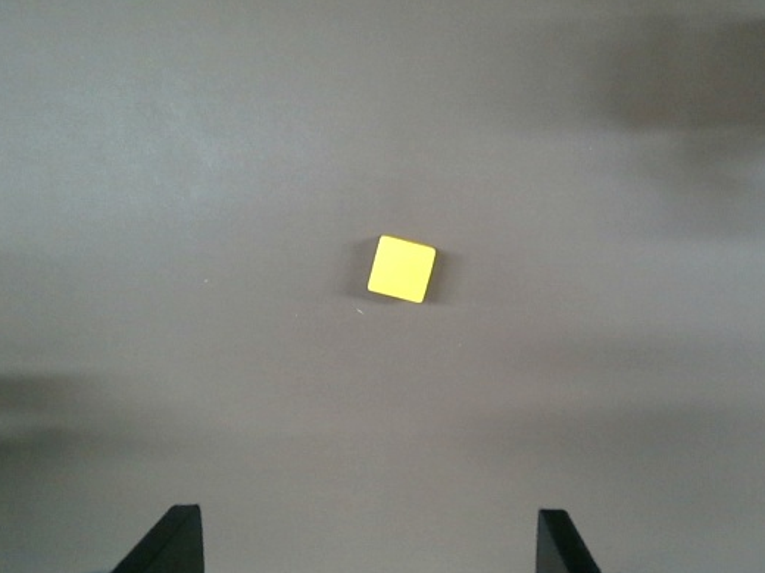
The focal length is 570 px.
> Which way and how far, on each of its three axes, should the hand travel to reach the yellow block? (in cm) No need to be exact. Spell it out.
Right by zero centimetres, up by six centimetres, forward by thirty-four centimetres
